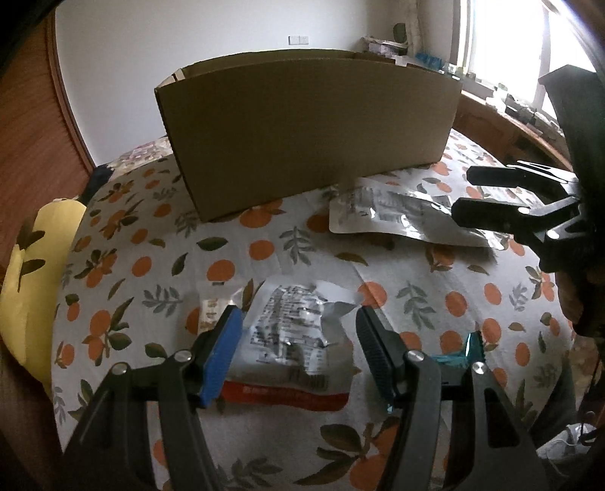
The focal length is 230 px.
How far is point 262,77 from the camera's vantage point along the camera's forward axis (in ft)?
0.381

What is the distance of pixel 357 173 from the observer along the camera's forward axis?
8.79 inches

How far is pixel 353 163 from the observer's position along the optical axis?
0.210 m

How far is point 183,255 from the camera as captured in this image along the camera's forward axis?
0.562 ft

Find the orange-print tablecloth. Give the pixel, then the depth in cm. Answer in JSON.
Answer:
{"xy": [159, 264], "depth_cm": 16.5}

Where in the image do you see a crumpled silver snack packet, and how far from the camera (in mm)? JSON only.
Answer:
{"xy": [291, 328], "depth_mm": 116}

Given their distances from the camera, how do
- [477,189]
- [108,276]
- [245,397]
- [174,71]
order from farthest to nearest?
[174,71] > [477,189] > [108,276] > [245,397]

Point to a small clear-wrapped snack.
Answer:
(211, 306)

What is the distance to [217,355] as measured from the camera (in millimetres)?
82

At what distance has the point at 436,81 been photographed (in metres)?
0.156

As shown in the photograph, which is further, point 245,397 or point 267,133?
point 267,133

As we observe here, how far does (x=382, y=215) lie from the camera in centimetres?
17.3

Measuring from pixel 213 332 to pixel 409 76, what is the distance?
240 mm

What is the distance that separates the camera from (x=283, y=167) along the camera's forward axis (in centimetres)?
18.2

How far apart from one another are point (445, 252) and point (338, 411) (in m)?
0.148

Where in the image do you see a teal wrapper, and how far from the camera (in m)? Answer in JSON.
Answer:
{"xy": [474, 348], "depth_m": 0.096}

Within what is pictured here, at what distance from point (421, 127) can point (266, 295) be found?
0.759 feet

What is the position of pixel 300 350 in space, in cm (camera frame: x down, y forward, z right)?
(5.0, 10.9, 0.0)

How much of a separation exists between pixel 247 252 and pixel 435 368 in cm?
14.4

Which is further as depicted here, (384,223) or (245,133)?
(384,223)

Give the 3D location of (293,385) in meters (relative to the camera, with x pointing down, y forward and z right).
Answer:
(0.069, 0.104, -0.004)

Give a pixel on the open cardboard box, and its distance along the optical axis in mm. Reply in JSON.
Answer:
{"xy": [310, 132], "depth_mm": 165}
